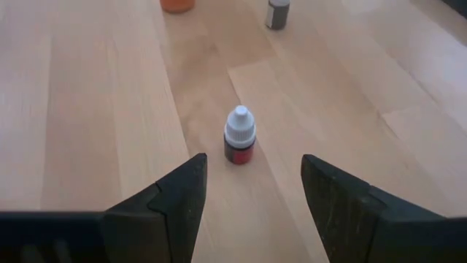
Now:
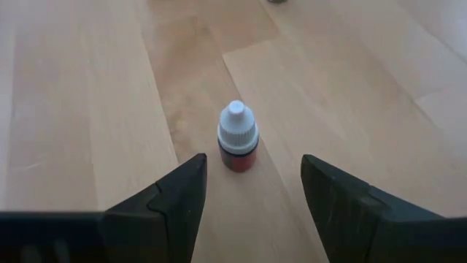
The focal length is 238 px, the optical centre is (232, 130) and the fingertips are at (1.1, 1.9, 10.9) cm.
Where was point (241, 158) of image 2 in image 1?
[241, 151]
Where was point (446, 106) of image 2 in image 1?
[406, 121]
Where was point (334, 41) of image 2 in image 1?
[320, 63]
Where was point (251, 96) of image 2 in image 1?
[250, 104]
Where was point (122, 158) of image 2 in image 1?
[142, 151]
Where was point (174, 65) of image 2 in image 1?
[186, 76]
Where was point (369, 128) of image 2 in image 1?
[343, 135]
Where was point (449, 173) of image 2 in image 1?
[404, 173]
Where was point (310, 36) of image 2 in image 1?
[301, 58]
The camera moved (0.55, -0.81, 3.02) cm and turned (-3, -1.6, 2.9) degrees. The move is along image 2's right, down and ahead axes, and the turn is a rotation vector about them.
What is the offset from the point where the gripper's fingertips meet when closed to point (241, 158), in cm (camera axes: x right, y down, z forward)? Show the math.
In image 1: (241, 151)
Lens distortion: small
Without the rotation = (241, 151) rotated by (3, 1.6, -2.9) degrees = (248, 138)
Parallax in y = 138 - 158 = -20 px
Pixels from centre = 138 - 130 = 8 px
Depth = (focal length * move down - pixels from centre * move ahead) / parallax = (238 * (-0.81) - 8 * 3.02) / (-20) = (-192.78 - 24.16) / (-20) = -216.94 / (-20) = 10.8 cm
Right of the camera = (x - centre x) * depth / focal length = (241 - 232) * 10.8 / 238 = 0.4 cm
Down from the camera = (y - centre y) * depth / focal length = (158 - 130) * 10.8 / 238 = 1.3 cm
From the fingertips = (right, down, depth) - fingertips = (0.4, 1.3, 10.8) - (1.1, 1.9, 10.9) = (-0.7, -0.6, -0.1) cm
If I closed now, would that point be between the fingertips? yes
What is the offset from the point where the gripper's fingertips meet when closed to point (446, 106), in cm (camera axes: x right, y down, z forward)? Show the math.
In image 1: (406, 121)
Lens distortion: small
Without the rotation = (406, 121) rotated by (3, 1.6, -2.9) degrees = (416, 99)
Parallax in x = 416 - 446 = -30 px
Pixels from centre = 416 - 232 = 184 px
Depth = (focal length * move right - pixels from centre * move ahead) / parallax = (238 * 0.55 - 184 * 3.02) / (-30) = (130.9 - 555.68) / (-30) = -424.78 / (-30) = 14.2 cm
Right of the camera: about 13.0 cm
Down from the camera: about -1.4 cm
From the fingertips = (right, down, depth) - fingertips = (13.0, -1.4, 14.2) - (1.1, 1.9, 10.9) = (11.9, -3.3, 3.3) cm
If I closed now, would that point be between the fingertips? no
